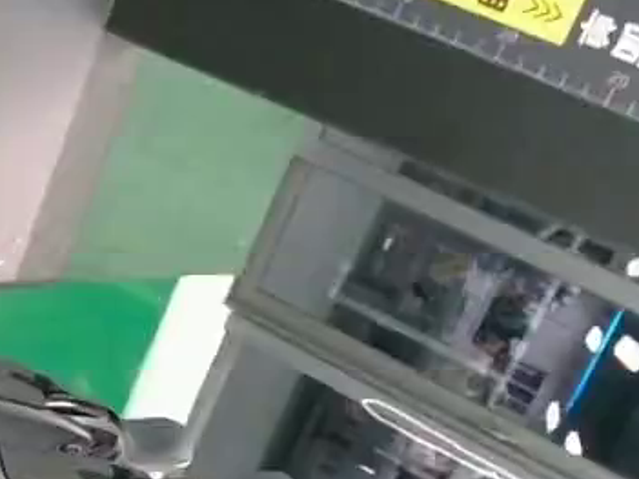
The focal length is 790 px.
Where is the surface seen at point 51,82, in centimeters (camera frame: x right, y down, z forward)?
(-13.9, -8.0, 40.6)

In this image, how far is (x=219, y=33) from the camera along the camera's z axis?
16.17 inches

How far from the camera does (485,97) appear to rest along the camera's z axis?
37.6 centimetres

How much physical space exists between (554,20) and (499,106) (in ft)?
0.141

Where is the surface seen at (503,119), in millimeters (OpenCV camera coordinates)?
(83, -54, 374)

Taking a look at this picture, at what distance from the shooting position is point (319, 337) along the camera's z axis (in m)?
2.921

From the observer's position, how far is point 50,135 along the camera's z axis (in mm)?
423

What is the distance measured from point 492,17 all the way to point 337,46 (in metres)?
0.073

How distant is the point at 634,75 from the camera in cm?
36.0

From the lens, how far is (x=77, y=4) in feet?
1.320

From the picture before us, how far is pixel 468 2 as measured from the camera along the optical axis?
1.238ft

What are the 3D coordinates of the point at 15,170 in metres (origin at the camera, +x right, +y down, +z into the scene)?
(-0.160, -0.036, 0.407)

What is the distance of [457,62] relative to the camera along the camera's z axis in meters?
0.379

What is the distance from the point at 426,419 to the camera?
2765 millimetres
